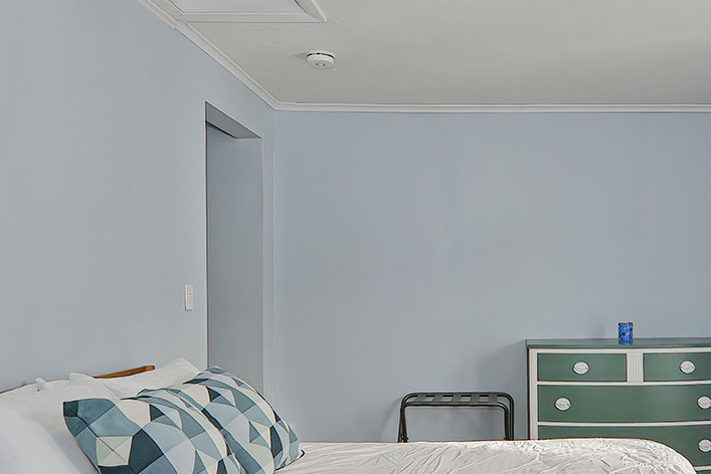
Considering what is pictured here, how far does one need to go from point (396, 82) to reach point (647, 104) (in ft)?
5.35

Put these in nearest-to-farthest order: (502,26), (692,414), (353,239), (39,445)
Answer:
(39,445), (502,26), (692,414), (353,239)

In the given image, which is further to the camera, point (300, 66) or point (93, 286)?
point (300, 66)

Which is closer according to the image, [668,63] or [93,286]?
[93,286]

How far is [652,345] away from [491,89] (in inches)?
71.4

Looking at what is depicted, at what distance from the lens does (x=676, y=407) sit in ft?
14.3

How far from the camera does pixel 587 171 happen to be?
5.08m

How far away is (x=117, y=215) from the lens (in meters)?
3.24

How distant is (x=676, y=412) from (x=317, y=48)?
111 inches

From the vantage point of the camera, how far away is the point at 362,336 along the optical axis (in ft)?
17.3

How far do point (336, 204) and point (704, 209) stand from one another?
241 centimetres

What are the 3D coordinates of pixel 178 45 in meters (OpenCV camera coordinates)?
(-0.75, -0.84, 3.85)

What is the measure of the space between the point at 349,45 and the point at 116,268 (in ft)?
5.30

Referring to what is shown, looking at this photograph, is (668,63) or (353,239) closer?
(668,63)

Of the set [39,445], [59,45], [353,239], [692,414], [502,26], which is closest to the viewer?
[39,445]

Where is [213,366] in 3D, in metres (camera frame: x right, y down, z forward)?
(-0.84, 0.81, 5.19)

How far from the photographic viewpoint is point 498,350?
5107 millimetres

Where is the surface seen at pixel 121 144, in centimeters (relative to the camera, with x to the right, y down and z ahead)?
(-85, -34, 329)

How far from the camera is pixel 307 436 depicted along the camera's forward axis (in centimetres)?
529

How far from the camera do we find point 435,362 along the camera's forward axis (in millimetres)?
5180

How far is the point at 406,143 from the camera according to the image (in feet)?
17.4

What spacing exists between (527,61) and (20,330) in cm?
274

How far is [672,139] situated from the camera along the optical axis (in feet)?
16.4
